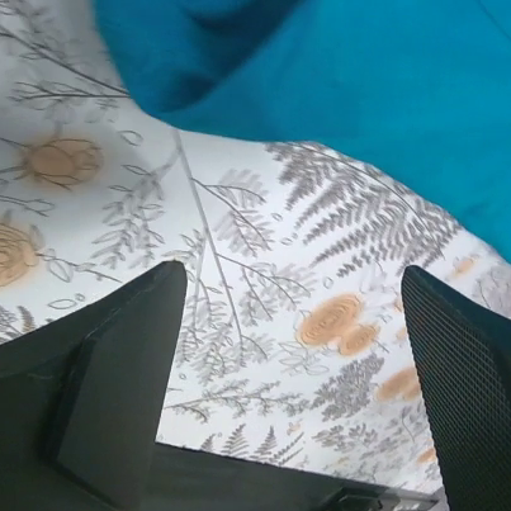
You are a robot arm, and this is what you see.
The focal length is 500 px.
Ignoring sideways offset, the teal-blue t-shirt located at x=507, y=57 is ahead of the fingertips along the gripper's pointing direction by 9 cm.
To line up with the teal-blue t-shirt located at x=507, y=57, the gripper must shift right.
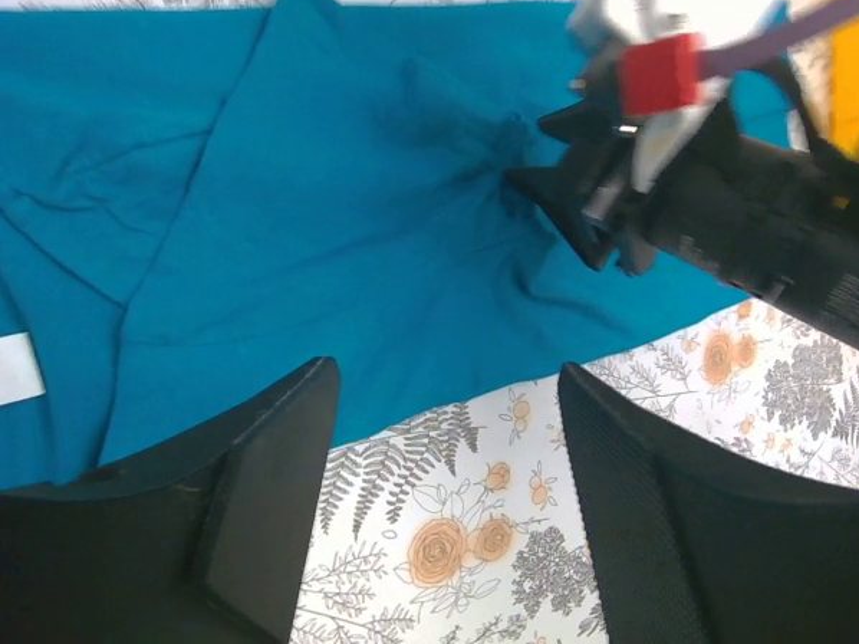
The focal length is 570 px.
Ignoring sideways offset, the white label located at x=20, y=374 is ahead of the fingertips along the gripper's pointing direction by 3 cm.
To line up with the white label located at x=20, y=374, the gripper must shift left.
